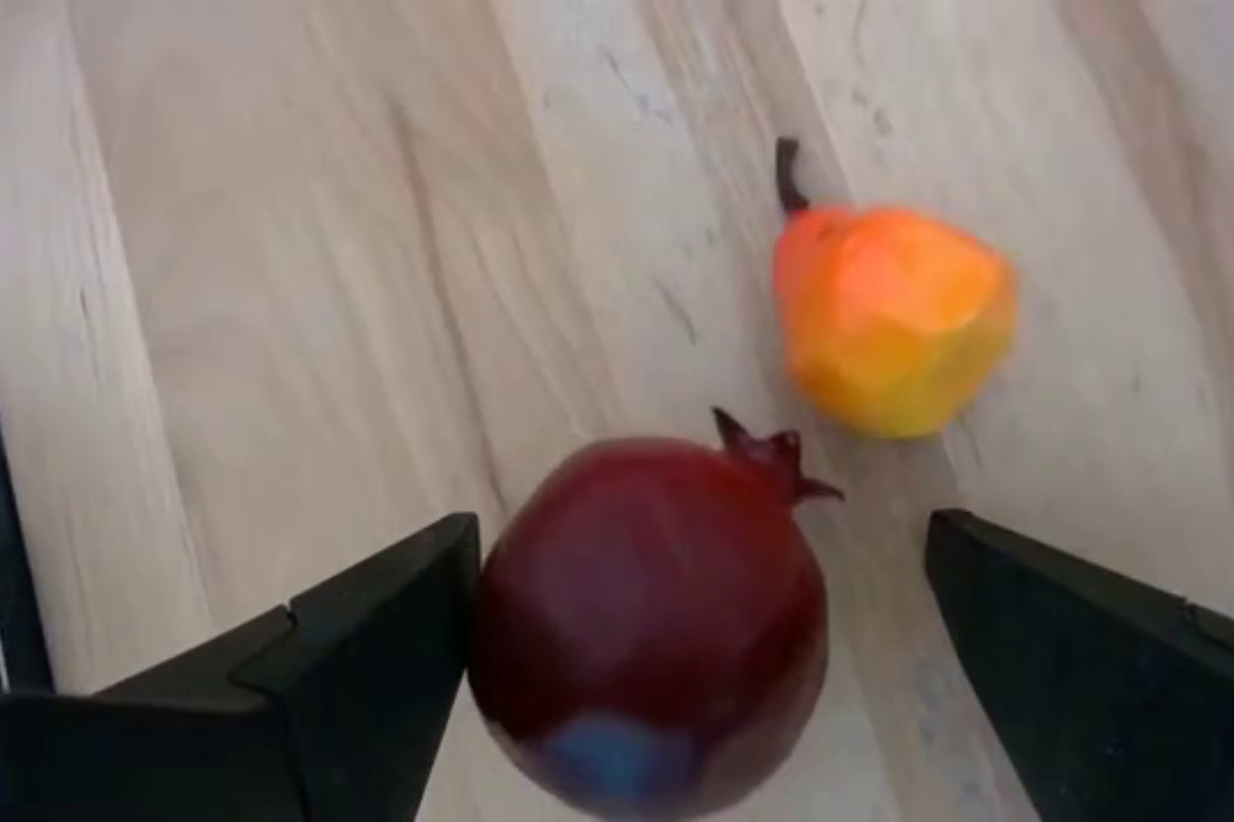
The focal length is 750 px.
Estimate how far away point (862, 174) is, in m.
0.117
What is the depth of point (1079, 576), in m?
0.081
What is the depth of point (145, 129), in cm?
15.5
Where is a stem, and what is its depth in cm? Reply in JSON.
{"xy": [787, 172], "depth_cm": 12.0}
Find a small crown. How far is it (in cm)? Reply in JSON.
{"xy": [773, 457], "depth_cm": 11.6}
